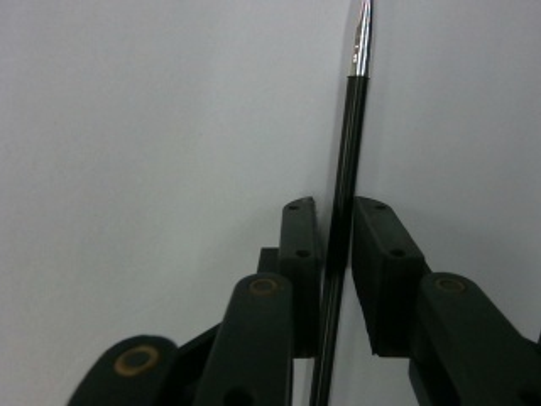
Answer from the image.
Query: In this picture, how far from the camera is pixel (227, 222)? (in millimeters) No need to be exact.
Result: 115 mm
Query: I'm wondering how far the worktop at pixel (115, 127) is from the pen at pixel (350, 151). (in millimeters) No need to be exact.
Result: 71 mm
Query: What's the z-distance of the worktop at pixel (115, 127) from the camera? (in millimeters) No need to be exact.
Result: 115 mm
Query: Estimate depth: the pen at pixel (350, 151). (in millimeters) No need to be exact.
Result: 110 mm
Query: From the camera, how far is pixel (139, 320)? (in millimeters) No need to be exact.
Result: 120 mm
